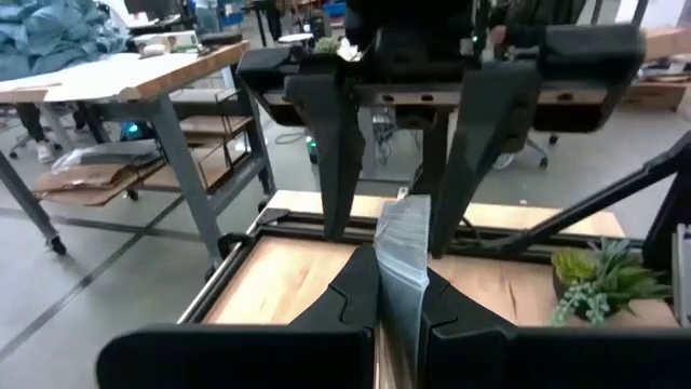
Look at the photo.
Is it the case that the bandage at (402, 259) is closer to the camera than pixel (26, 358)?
Yes
